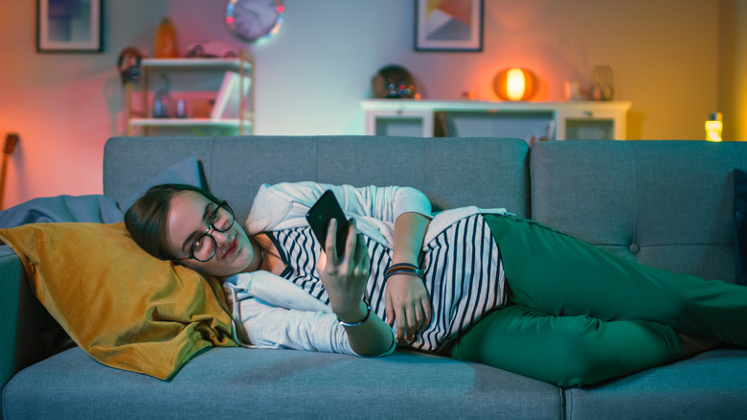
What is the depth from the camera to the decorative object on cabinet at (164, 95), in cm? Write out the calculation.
Edge pixels: (165, 73), (161, 118)
Physical size across the view ≈ 32.2 cm
Apparent size = √((165 - 161)² + (118 - 73)²) = 45 px
Focal length ≈ 550 px
Distance from the camera = focal length × physical size / apparent size = 550 × 32.2 / 45 = 393.6 cm
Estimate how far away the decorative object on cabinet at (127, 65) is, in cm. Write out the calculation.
Edge pixels: (128, 46), (125, 84)
Physical size across the view ≈ 26.8 cm
Apparent size = √((128 - 125)² + (84 - 46)²) = 38 px
Distance from the camera = focal length × physical size / apparent size = 550 × 26.8 / 38 = 387.9 cm
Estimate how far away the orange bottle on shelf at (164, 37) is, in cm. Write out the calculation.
Edge pixels: (166, 16), (166, 57)
Physical size across the view ≈ 28.9 cm
Apparent size = 57 - 16 = 41 px
Distance from the camera = focal length × physical size / apparent size = 550 × 28.9 / 41 = 387.7 cm
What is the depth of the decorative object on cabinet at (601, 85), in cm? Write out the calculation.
Edge pixels: (602, 64), (603, 101)
Physical size across the view ≈ 25.7 cm
Apparent size = √((603 - 602)² + (101 - 64)²) = 37 px
Distance from the camera = focal length × physical size / apparent size = 550 × 25.7 / 37 = 382.0 cm
